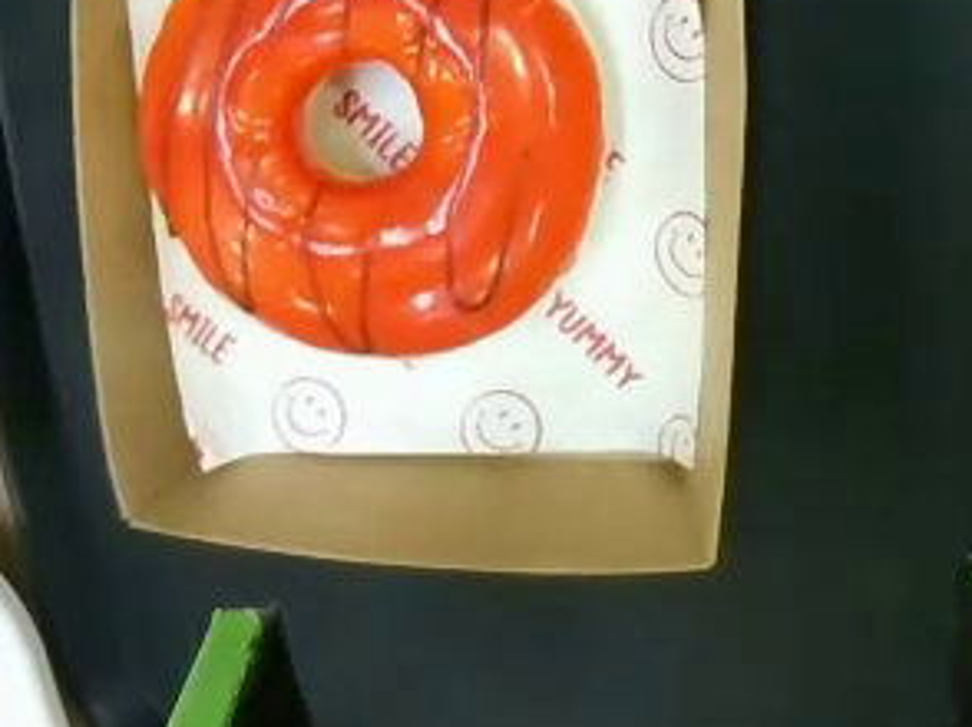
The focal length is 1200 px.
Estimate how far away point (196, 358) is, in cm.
26.8
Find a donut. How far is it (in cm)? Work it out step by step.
Position in the image: (421, 259)
Opposite edges: (165, 16), (585, 226)
Size in the image = √((585 - 165)² + (226 - 16)²) = 470 px
True size ≈ 9.6 cm
Distance from the camera = focal length · true size / size in the image = 1200 · 9.6 / 470 = 24.5 cm
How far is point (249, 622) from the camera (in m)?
0.127
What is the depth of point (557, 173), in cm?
23.2
